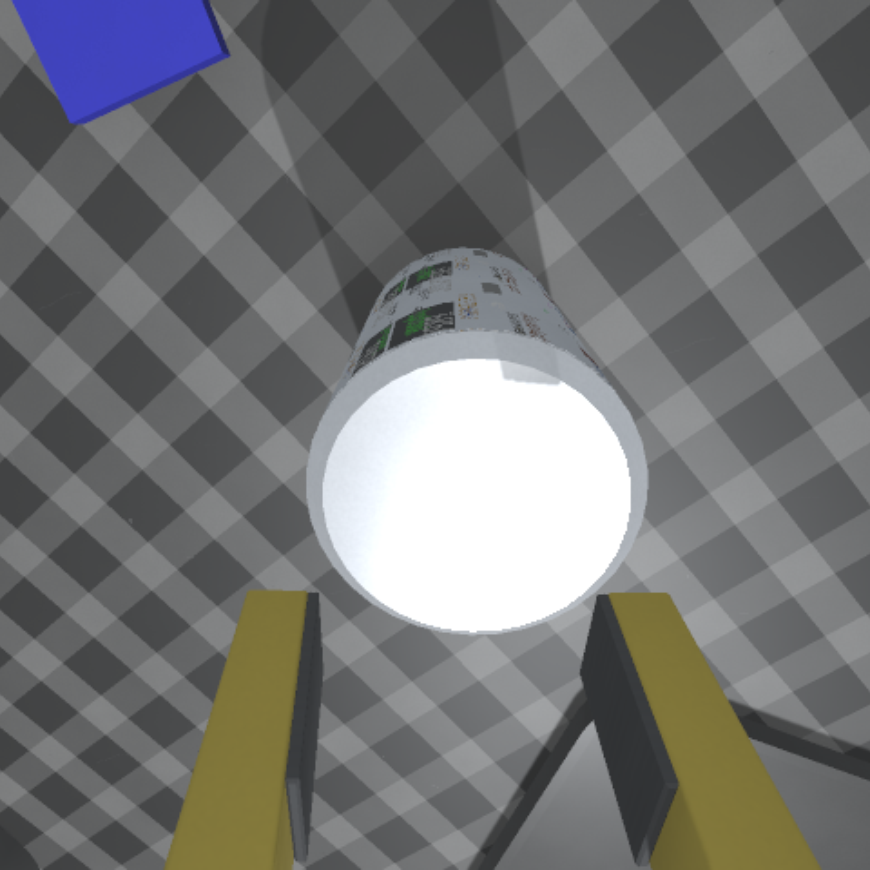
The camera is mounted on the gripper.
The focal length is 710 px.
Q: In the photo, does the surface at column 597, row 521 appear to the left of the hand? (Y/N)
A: N
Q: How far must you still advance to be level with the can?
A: 42 mm
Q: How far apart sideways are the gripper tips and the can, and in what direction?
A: right: 7 mm
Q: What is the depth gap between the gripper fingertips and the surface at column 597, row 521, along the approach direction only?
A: 38 mm
